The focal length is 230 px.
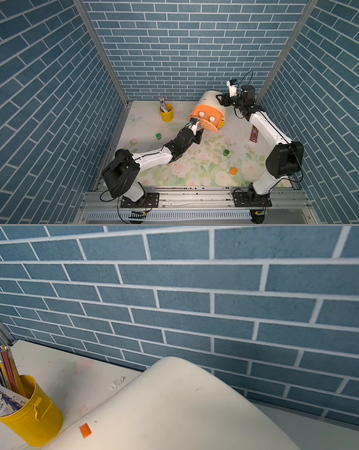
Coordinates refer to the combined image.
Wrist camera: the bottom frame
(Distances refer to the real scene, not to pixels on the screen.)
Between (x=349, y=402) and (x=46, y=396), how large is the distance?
53.1 cm

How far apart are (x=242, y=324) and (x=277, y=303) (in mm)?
56

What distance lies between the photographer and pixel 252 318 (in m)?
0.36

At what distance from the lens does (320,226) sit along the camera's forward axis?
0.27 m

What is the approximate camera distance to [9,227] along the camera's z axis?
38.3 cm

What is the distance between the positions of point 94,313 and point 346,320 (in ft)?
1.34

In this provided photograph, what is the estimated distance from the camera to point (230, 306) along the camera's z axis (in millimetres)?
360

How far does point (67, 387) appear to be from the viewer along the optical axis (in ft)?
1.69

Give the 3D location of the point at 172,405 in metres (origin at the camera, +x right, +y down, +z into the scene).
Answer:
(-0.007, 0.050, 0.178)

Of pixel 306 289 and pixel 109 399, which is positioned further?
pixel 306 289

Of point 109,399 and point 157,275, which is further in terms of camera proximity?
point 157,275

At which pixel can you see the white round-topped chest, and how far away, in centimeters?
(172,426), 16.5 centimeters

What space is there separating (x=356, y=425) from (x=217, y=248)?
1.217ft

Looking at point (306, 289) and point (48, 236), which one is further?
point (48, 236)

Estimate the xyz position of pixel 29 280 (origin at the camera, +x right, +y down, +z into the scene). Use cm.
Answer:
(-34.1, -12.4, 46.6)

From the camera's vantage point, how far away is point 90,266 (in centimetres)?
38.6

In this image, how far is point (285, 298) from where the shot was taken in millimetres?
328

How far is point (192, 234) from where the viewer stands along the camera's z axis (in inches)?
11.99
